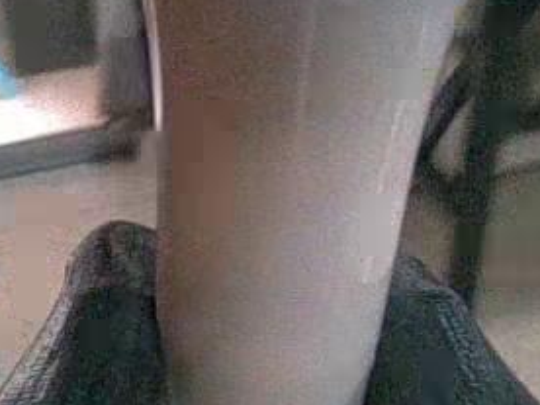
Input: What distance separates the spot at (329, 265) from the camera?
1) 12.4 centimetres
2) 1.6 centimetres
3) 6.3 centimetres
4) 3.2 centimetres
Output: 3) 6.3 centimetres
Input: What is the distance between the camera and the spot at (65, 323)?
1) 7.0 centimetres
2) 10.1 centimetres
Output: 1) 7.0 centimetres
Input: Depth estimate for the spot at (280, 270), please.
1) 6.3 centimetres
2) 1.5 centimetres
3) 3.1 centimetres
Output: 1) 6.3 centimetres
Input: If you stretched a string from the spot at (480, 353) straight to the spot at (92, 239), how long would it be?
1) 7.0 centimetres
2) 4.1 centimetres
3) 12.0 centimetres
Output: 2) 4.1 centimetres
